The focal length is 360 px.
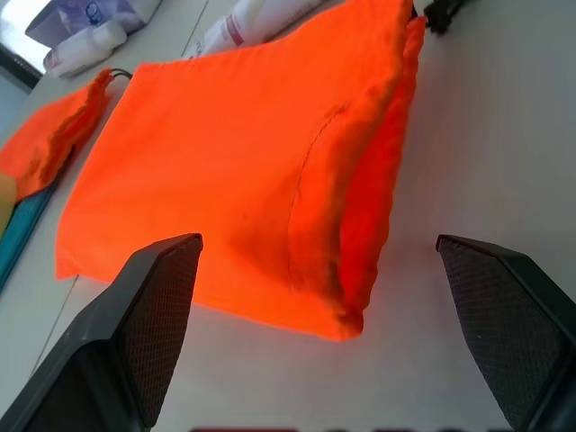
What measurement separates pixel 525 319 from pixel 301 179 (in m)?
0.058

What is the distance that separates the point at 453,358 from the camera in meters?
0.094

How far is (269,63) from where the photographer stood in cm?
17.2

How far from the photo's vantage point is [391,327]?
10.7 centimetres

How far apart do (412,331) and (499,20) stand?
0.141m

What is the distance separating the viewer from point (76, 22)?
1.471 feet

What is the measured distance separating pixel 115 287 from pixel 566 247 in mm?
114

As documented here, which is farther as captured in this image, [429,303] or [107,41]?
[107,41]

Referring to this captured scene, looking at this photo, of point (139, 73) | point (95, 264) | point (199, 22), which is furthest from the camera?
point (199, 22)

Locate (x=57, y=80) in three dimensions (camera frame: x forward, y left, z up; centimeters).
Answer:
(52.3, 34.2, 20.7)

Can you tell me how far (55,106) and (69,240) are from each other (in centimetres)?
33.8

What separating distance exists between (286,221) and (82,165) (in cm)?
30.0

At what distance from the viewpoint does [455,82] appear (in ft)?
0.477

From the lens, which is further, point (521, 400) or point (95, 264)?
point (95, 264)

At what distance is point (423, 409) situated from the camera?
0.302 ft

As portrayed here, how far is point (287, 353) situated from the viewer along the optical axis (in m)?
0.121

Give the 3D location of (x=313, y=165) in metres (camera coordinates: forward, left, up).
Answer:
(0.094, -0.008, 0.014)

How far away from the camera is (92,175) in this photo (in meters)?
0.209

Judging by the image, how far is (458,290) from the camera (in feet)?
0.304

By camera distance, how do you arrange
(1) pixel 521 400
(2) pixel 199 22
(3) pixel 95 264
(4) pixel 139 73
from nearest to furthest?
1. (1) pixel 521 400
2. (3) pixel 95 264
3. (4) pixel 139 73
4. (2) pixel 199 22

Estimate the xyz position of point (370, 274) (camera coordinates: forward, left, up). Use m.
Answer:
(0.101, -0.024, -0.016)

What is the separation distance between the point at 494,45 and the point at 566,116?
0.050 metres

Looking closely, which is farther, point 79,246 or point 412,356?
point 79,246
